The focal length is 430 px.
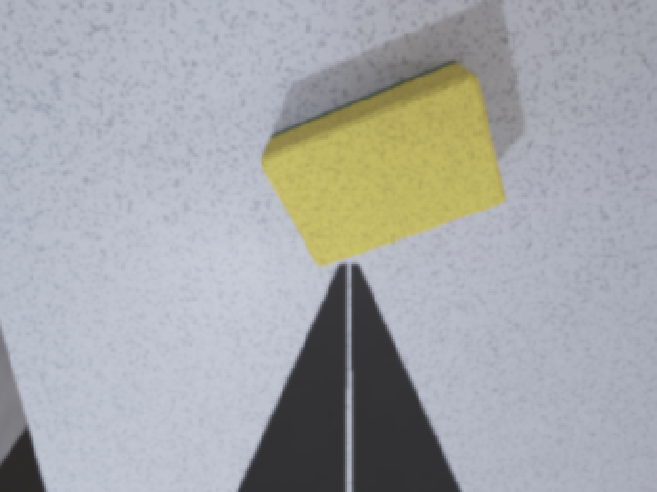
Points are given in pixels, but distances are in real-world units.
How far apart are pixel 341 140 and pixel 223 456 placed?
33.2 cm

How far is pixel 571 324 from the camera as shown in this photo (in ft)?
1.03

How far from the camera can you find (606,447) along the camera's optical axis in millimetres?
398

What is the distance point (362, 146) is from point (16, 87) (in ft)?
0.60

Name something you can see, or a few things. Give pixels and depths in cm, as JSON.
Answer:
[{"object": "sponge", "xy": [387, 165], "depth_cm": 20.9}]

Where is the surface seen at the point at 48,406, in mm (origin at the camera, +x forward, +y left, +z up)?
(373, 221, -128)

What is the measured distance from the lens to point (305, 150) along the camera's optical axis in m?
0.21

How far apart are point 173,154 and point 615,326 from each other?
0.34 m

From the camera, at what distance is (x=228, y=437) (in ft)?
1.29

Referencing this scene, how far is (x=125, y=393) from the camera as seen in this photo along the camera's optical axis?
0.36m

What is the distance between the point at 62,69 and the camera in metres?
0.23

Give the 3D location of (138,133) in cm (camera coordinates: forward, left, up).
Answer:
(24.4, 10.3, 6.3)

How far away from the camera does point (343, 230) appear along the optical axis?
0.23 metres

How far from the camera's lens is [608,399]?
0.36 metres
